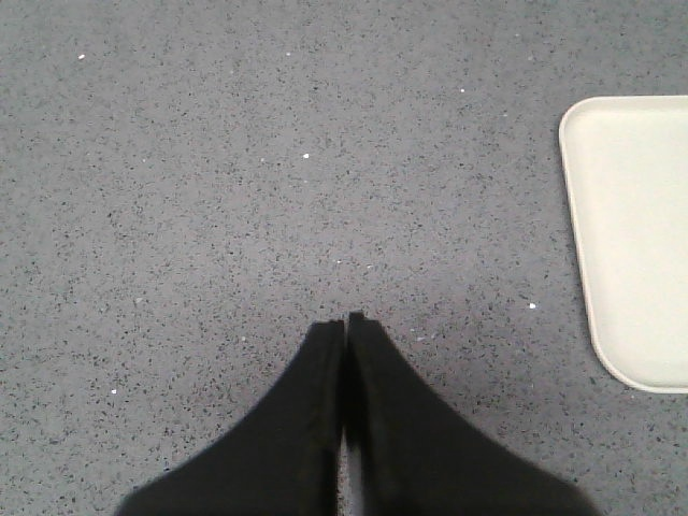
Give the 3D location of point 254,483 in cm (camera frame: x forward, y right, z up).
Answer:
(6.2, -1.1, -2.9)

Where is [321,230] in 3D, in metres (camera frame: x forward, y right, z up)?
(0.397, -0.017, 0.003)

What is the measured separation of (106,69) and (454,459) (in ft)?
1.64

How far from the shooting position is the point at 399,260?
38.3 cm

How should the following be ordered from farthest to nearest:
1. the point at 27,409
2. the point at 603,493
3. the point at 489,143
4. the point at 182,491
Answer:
the point at 489,143, the point at 27,409, the point at 603,493, the point at 182,491

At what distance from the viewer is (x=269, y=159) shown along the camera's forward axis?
0.43 metres

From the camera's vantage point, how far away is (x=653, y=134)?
40.8cm

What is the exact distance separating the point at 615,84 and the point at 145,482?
45.3 centimetres

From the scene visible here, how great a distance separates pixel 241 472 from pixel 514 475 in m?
0.03

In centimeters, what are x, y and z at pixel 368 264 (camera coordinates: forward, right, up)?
(38.3, 1.7, -2.2)

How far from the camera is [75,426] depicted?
35.1cm

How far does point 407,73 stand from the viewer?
45.3cm

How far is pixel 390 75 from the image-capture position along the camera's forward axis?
0.45 meters

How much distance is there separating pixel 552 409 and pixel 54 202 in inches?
15.59

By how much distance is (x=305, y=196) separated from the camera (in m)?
0.41

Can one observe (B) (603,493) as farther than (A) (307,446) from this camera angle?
Yes

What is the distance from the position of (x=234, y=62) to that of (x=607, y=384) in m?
0.39

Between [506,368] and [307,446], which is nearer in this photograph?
[307,446]

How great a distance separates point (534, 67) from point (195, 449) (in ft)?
1.28

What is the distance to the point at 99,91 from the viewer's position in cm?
46.7

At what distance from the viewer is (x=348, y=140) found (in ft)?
1.41

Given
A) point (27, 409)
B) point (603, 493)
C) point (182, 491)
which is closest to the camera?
point (182, 491)

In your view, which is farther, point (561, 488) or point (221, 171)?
point (221, 171)
